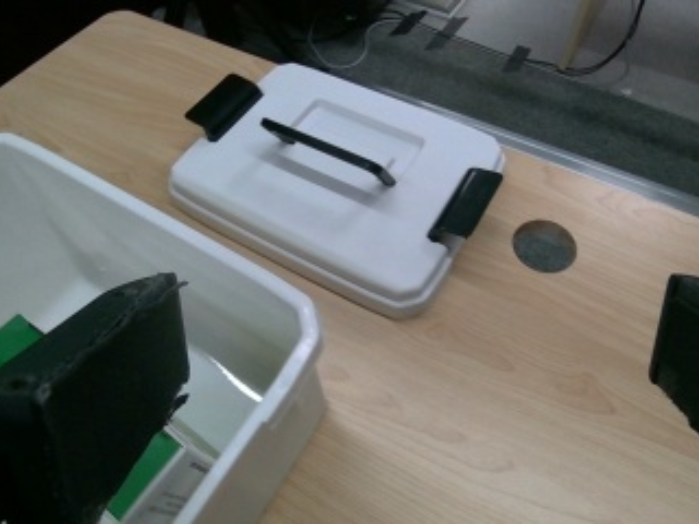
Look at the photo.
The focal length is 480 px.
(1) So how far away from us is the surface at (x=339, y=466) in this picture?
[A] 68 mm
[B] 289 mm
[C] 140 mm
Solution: [B]
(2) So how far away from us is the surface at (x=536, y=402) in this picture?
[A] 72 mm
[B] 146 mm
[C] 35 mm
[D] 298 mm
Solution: [D]
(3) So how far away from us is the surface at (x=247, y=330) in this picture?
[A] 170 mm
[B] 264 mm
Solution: [B]
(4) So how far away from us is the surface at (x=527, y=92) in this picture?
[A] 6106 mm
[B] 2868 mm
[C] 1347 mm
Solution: [C]
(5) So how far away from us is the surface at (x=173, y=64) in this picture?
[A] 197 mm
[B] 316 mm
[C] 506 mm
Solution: [C]
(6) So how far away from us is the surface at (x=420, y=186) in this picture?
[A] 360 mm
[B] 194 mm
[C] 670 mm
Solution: [A]
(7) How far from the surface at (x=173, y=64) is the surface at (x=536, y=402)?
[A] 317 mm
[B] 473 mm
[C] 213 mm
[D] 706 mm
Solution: [B]
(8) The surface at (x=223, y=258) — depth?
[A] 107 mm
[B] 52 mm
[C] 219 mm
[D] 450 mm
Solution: [C]
